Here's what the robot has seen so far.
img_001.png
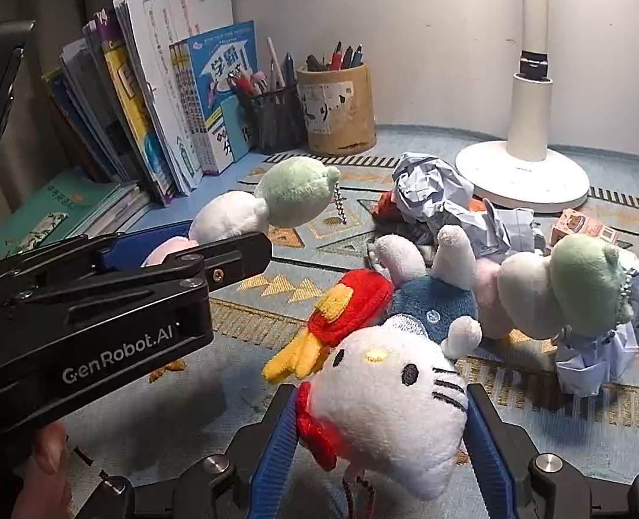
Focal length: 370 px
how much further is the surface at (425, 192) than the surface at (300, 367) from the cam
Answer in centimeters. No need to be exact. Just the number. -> 13
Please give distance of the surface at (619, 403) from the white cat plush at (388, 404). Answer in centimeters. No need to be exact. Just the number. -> 18
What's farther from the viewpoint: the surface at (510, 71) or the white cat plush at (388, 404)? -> surface at (510, 71)
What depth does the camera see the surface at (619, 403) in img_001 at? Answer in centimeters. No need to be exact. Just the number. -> 15
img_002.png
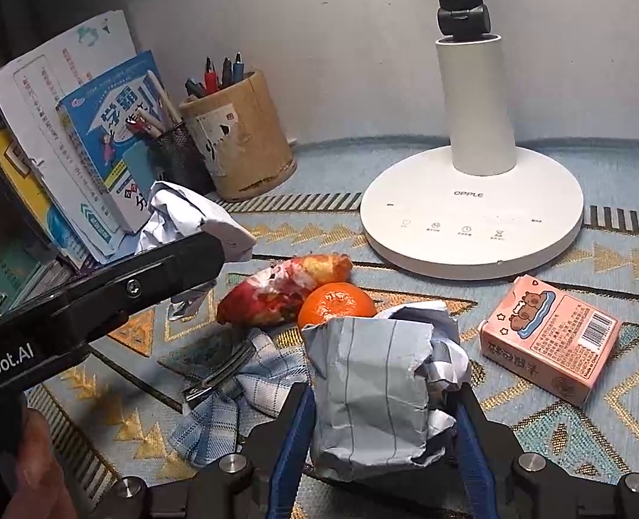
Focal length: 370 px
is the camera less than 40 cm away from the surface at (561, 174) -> Yes.
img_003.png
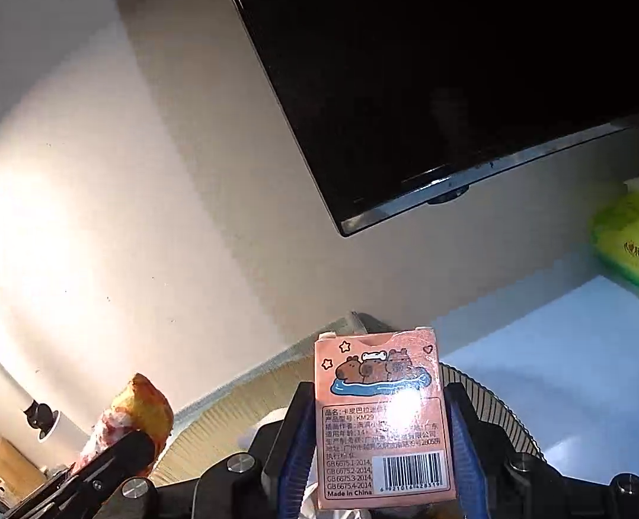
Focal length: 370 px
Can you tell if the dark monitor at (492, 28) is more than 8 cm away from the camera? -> Yes.
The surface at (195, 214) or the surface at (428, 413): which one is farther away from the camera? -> surface at (195, 214)
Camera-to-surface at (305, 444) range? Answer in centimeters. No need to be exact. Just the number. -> 9
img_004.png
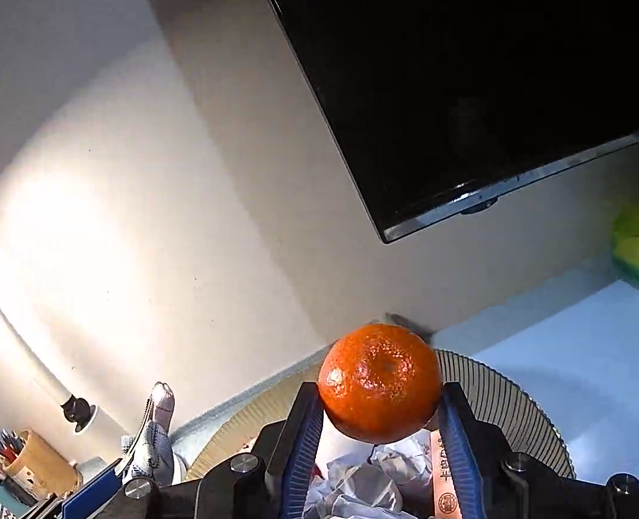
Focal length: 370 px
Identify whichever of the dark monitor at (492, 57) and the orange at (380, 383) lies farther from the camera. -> dark monitor
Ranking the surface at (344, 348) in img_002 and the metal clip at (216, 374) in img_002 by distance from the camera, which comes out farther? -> metal clip at (216, 374) in img_002
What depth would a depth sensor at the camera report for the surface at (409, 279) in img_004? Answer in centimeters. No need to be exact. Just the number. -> 33
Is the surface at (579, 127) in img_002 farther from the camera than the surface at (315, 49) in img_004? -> Yes.
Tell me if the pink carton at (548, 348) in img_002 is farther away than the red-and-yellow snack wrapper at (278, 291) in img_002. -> No.
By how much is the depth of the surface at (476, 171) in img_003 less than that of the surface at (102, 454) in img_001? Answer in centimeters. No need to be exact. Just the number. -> 3
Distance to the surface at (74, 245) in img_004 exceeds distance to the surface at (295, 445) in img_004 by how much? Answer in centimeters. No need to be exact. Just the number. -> 22
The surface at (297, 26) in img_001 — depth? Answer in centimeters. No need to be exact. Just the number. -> 47
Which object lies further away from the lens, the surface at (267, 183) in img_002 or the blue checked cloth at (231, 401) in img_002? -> surface at (267, 183) in img_002
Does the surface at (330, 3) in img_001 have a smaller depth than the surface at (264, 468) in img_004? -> No.
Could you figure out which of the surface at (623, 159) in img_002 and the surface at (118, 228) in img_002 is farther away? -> surface at (118, 228) in img_002
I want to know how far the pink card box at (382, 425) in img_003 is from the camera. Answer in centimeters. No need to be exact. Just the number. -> 10
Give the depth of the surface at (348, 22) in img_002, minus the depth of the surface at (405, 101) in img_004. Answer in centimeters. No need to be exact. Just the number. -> 12
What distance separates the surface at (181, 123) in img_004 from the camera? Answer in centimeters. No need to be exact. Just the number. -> 27
